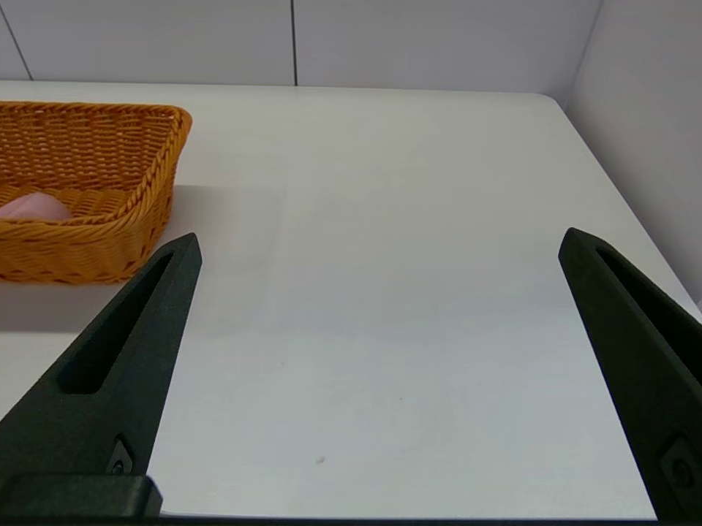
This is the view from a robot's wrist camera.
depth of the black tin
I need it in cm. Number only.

Black tin not found.

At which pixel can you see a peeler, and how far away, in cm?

Not in this picture.

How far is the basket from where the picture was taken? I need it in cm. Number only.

33

